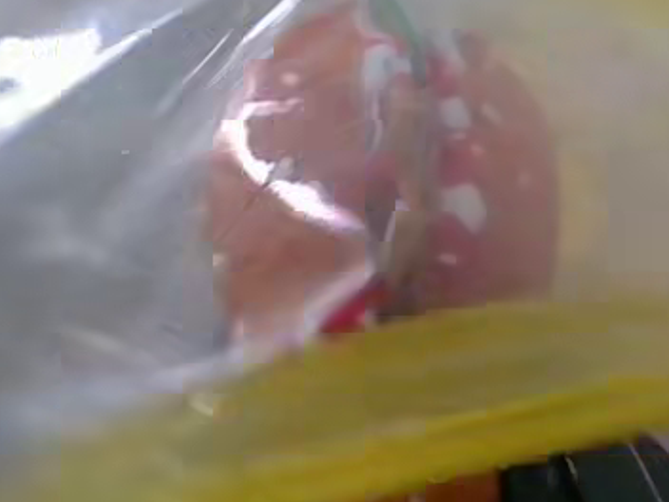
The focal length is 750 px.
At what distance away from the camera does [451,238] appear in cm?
7.4

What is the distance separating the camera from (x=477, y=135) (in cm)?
8.0

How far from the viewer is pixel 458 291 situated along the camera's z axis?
0.242 ft

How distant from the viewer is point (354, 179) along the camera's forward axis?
7.5 cm

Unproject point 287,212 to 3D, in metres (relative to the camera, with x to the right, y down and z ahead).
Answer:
(-0.005, -0.004, 0.076)

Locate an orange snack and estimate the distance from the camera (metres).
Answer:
(390, 244), 0.071 metres

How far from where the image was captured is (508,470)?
0.228 feet

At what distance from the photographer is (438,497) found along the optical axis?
6.8 centimetres

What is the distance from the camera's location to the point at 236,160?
83 mm

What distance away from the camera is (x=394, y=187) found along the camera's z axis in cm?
7.3
